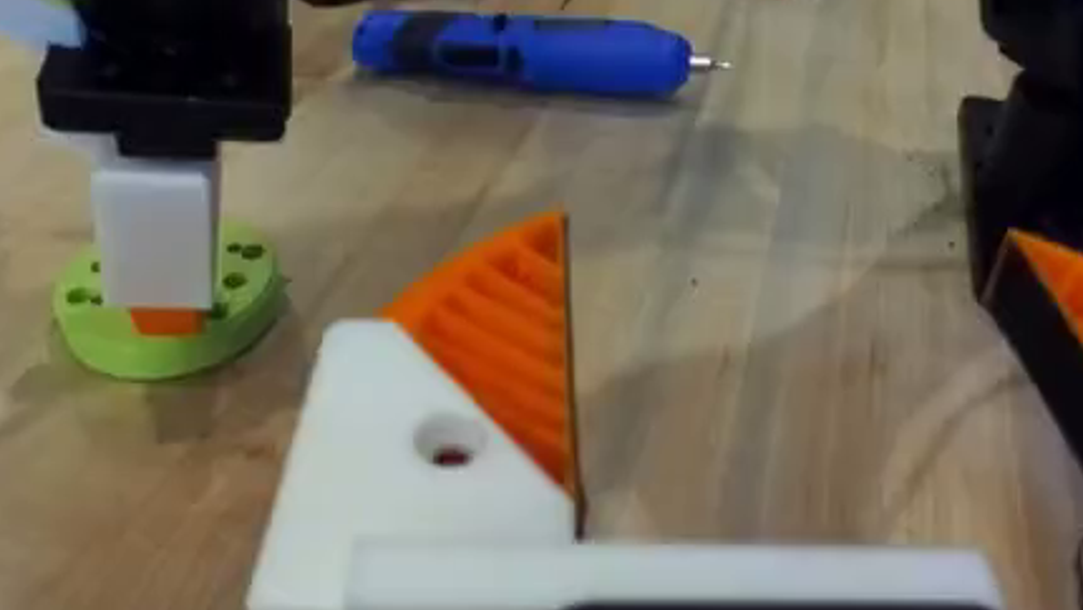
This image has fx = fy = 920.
The length of the blue screwdriver near (x=620, y=59) is about 0.241 metres.
The span of the blue screwdriver near (x=620, y=59) from edge to edge is 0.042 metres.
From where the picture was taken, the blue screwdriver near (x=620, y=59) is about 0.538 metres away.
